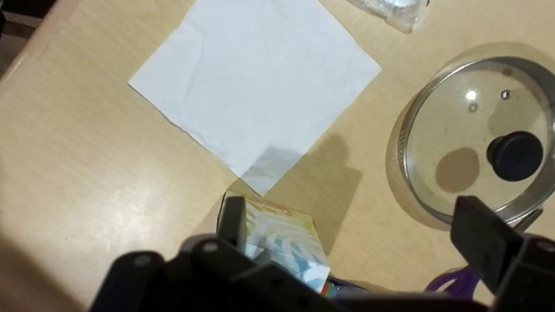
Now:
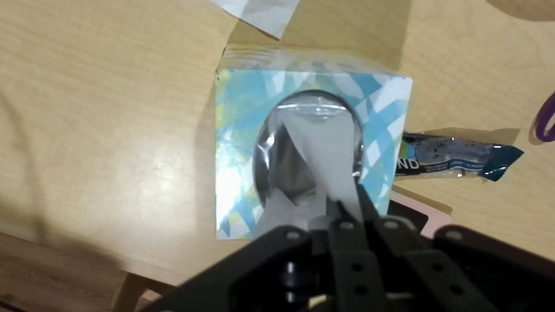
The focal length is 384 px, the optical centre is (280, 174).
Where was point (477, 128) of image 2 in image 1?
[383, 286]
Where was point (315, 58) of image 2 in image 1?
[279, 231]
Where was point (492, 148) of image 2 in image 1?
hidden
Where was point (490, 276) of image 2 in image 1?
on the gripper
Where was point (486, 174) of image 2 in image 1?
out of view
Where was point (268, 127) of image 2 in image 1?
hidden
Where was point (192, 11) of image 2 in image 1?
[209, 165]
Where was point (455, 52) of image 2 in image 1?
[377, 233]
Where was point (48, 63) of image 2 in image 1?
[100, 171]
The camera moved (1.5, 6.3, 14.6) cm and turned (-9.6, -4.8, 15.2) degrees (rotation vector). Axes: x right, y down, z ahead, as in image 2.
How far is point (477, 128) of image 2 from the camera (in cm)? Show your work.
Match in image 1: (383, 286)
Lens distortion: small
With the camera's turn undone = (383, 286) rotated by (9.6, 4.8, -15.2) degrees = (432, 187)
Shift in y = 187 − 128 = 59 px
Pixels from centre = 187 − 174 = 13 px
Depth = (focal length × move down − pixels from centre × move ahead) ÷ shift = (384 × 6.3 − 13 × 14.6) ÷ 59 = (2419.2 − 189.8) ÷ 59 = 2229.4 ÷ 59 = 37.8 cm
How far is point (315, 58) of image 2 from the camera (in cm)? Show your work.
Match in image 1: (279, 231)
Lens distortion: small
With the camera's turn undone = (279, 231) rotated by (9.6, 4.8, -15.2) degrees = (317, 161)
Shift in y = 161 − 58 = 103 px
Pixels from centre = 161 − 174 = -13 px
Depth = (focal length × move down − pixels from centre × move ahead) ÷ shift = (384 × 6.3 − (-13) × 14.6) ÷ 103 = (2419.2 − (-189.8)) ÷ 103 = 2609 ÷ 103 = 25.3 cm
